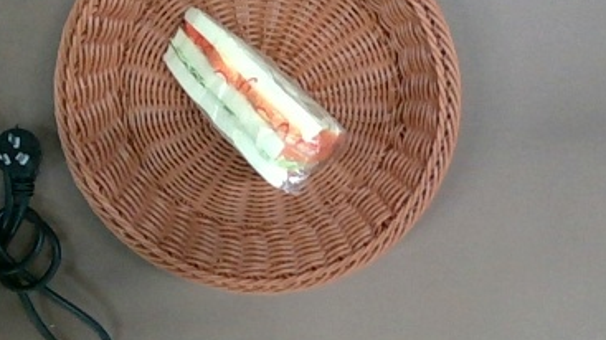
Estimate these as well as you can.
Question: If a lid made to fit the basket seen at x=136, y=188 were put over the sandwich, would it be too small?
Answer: no

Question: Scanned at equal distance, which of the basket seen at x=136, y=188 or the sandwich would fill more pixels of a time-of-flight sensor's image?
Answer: the basket

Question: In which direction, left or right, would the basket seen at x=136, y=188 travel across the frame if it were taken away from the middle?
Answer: left

